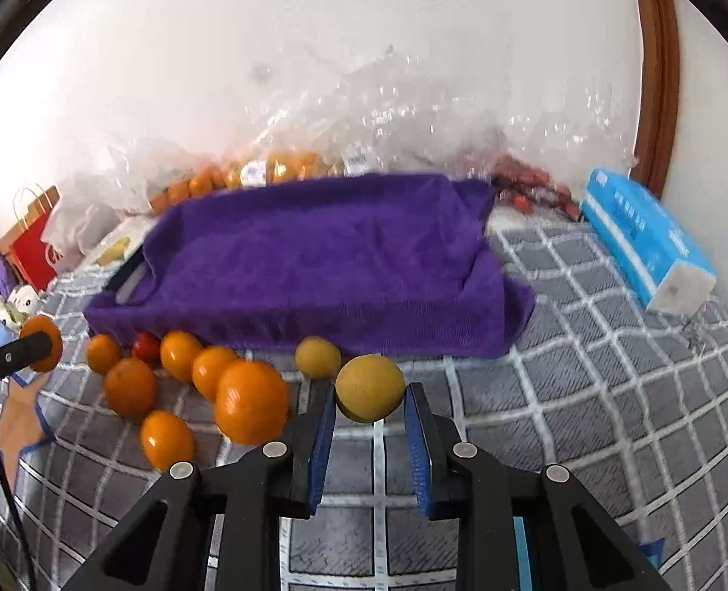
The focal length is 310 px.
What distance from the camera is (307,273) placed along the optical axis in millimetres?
245

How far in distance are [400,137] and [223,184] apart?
12.04 inches

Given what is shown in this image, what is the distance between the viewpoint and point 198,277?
26.1 cm

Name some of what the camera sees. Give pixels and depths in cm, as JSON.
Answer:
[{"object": "towel-lined tray", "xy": [314, 252], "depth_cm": 26.6}, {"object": "yellow-green citrus", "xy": [369, 386], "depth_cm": 10.7}, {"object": "small tomato", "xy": [146, 348], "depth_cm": 18.1}]

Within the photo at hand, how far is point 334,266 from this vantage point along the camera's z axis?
24.8cm

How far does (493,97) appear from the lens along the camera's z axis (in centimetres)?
36.9

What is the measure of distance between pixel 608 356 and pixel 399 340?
5.43 inches

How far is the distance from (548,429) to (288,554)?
139 millimetres

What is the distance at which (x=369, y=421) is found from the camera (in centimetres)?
11.0

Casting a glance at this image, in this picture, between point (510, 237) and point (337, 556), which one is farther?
point (510, 237)

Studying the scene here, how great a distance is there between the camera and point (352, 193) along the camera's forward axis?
1.068 feet

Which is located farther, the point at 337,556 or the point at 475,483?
the point at 337,556

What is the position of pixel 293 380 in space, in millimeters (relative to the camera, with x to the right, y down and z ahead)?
(-42, 50, 175)

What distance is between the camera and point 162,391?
0.562 feet

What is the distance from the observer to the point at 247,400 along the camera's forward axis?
0.424 feet

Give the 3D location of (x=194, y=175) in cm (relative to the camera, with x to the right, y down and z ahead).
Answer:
(-28.6, -20.7, 43.9)

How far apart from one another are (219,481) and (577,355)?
0.190m

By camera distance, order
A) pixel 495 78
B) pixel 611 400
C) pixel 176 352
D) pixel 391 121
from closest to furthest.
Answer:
pixel 611 400
pixel 176 352
pixel 391 121
pixel 495 78
